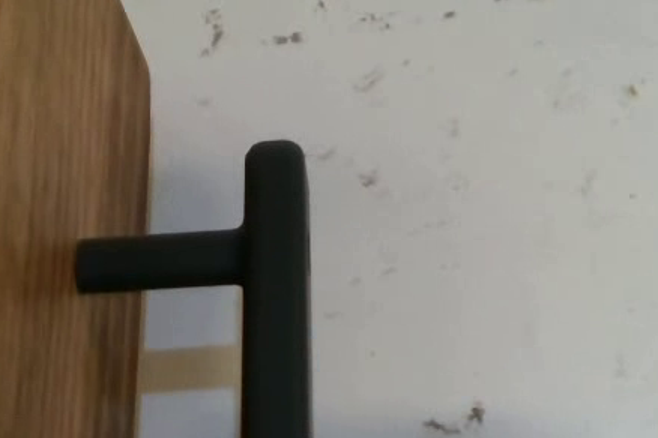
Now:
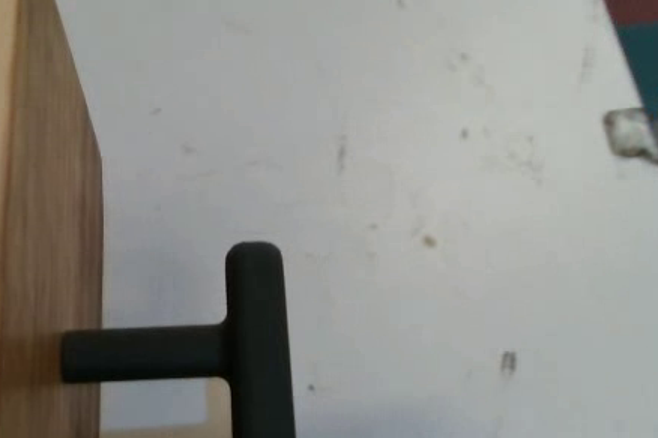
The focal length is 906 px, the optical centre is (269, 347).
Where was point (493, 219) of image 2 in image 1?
out of view
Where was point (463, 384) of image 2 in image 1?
out of view
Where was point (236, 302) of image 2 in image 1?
moved
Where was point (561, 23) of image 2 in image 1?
out of view
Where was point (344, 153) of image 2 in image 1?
out of view
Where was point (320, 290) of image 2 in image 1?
out of view
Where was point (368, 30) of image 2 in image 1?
out of view
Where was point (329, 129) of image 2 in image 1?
out of view
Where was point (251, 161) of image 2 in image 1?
out of view
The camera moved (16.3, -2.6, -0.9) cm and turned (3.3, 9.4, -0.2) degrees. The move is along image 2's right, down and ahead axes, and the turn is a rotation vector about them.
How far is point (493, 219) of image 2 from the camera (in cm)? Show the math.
Match in image 1: out of view, so can't triangulate
Depth by eye: about 30.5 cm
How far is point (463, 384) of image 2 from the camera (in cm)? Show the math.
Match in image 1: out of view, so can't triangulate
Depth by eye: about 28.1 cm
